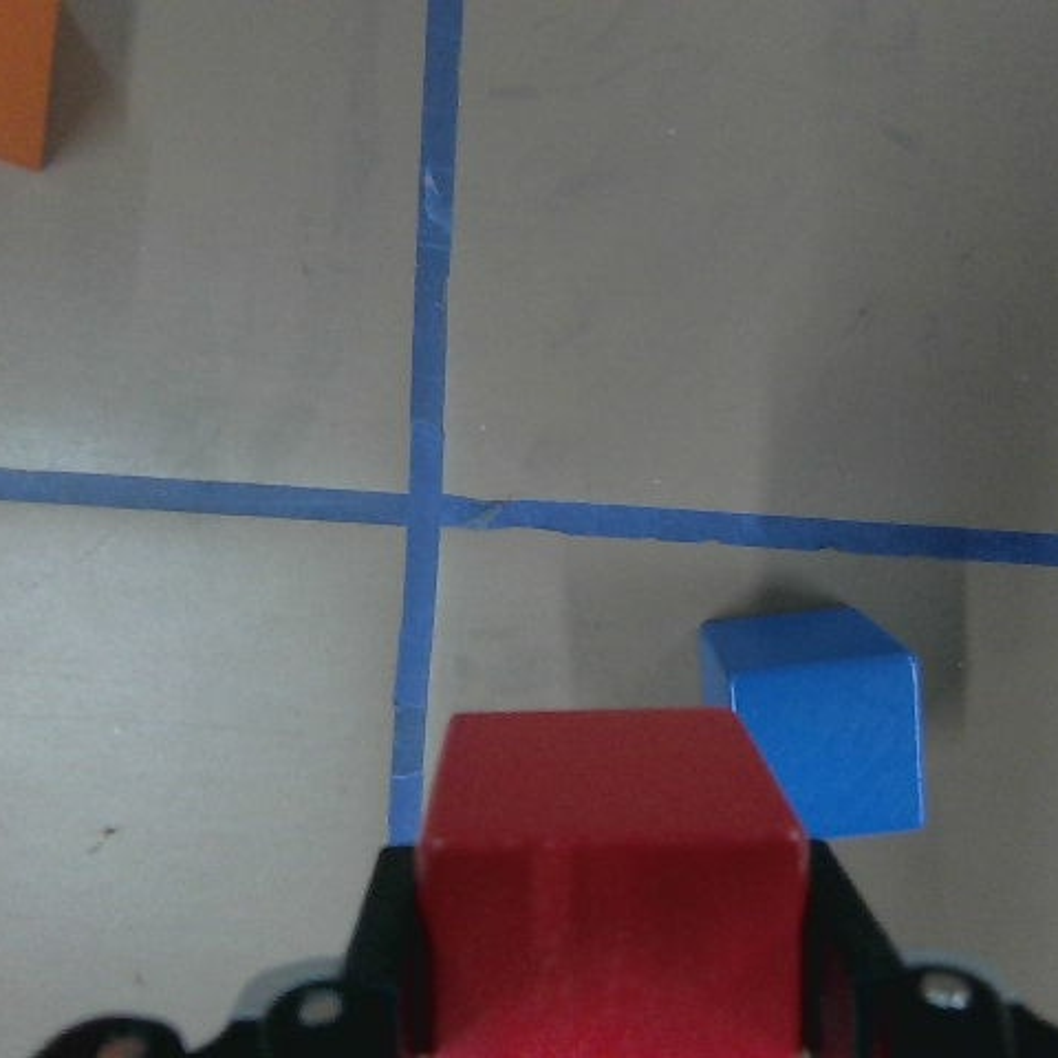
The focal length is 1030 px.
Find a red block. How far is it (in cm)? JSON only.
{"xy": [616, 858], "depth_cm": 12.8}
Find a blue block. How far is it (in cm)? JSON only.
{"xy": [821, 684], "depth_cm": 26.2}
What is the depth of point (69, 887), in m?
0.327
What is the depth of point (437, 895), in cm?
12.8
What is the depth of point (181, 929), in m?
0.329
